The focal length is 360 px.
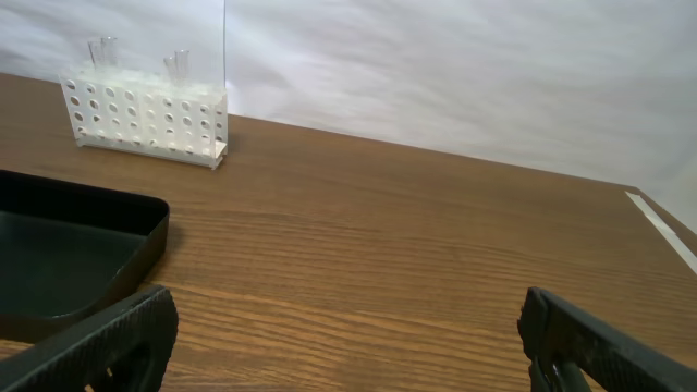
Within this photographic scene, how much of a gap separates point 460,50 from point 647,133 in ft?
1.187

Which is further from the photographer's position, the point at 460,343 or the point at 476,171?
the point at 476,171

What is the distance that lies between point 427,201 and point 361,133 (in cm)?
20.5

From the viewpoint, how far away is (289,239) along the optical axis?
371 mm

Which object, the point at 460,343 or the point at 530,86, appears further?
the point at 530,86

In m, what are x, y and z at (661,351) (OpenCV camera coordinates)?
(0.296, 0.143, 0.334)

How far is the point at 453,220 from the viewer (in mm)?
458

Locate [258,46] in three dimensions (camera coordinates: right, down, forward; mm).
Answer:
(-139, -241, 557)

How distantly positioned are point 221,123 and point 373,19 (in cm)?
27.5

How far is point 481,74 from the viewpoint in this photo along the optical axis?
564 mm

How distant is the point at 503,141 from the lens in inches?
24.56

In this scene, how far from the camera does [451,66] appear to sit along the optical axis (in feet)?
1.838

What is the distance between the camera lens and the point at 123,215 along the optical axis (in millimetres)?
315

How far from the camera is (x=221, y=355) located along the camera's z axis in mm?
254

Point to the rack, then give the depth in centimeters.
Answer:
(147, 114), 42.7 centimeters

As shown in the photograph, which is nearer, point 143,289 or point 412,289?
point 143,289

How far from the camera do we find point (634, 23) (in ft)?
1.683

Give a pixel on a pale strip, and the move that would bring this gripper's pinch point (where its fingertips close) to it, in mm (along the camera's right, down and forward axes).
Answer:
[664,228], offset (496, 14, 453)

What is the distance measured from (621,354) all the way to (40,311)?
335mm
